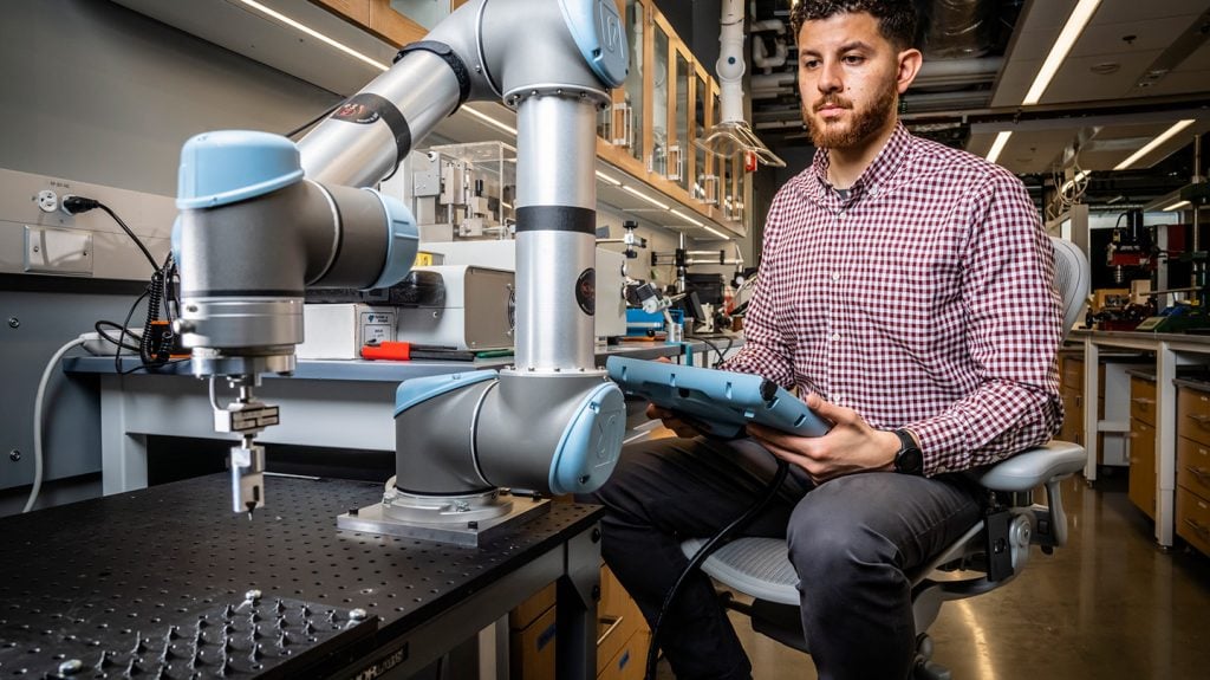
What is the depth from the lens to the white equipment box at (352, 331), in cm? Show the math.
Edges: (304, 331), (396, 331)
True size across the view ≈ 14.8 cm
Apparent size = 396 - 304 = 92 px
Focal length ≈ 770 px
Distance from the camera = focal length × true size / apparent size = 770 × 14.8 / 92 = 123.9 cm
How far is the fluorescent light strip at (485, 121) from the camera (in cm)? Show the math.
Edges: (461, 107), (516, 134)
True size across the view ≈ 17.2 cm
Apparent size = √((516 - 461)² + (134 - 107)²) = 61 px
Distance from the camera = focal length × true size / apparent size = 770 × 17.2 / 61 = 217.1 cm
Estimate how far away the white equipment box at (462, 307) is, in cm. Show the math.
Edges: (397, 309), (514, 309)
True size across the view ≈ 18.9 cm
Apparent size = 514 - 397 = 117 px
Distance from the camera = focal length × true size / apparent size = 770 × 18.9 / 117 = 124.4 cm
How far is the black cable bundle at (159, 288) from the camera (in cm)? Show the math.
Edges: (102, 202), (149, 370)
True size across the view ≈ 28.4 cm
Apparent size = √((149 - 102)² + (370 - 202)²) = 174 px
Distance from the camera = focal length × true size / apparent size = 770 × 28.4 / 174 = 125.7 cm
